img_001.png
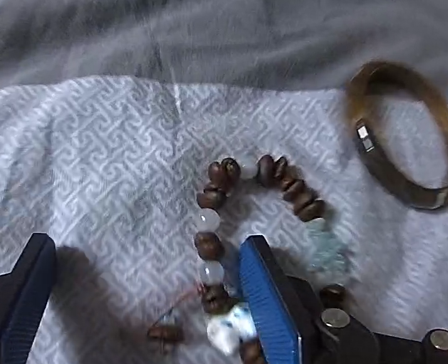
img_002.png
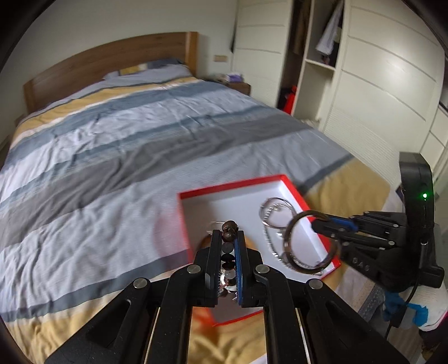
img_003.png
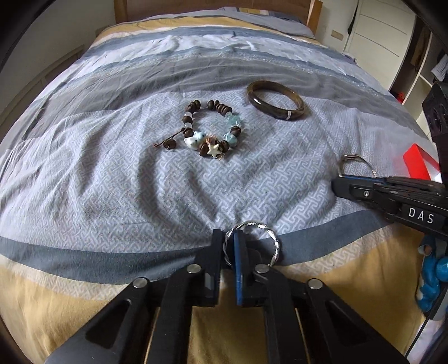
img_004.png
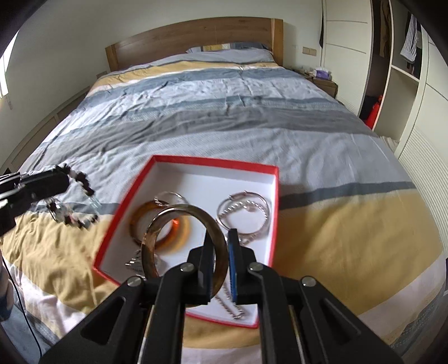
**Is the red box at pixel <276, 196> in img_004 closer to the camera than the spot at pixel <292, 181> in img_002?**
Yep.

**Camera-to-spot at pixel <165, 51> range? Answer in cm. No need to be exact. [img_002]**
117

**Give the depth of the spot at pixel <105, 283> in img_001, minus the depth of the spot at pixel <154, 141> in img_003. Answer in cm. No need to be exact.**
-2

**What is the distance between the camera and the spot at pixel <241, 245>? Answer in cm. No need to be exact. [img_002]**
10

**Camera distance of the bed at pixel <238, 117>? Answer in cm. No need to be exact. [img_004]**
41

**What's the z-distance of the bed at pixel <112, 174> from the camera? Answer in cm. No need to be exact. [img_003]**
12

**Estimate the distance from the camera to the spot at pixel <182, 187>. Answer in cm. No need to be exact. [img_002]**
33

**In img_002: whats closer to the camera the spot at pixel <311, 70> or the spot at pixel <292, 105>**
spot at pixel <311, 70>

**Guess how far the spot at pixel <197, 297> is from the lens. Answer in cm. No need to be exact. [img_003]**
6

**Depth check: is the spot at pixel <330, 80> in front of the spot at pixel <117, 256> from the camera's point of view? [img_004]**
Nope.

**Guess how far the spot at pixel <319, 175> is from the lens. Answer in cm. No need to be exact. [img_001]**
15

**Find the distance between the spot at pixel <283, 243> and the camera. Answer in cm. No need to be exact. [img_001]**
13

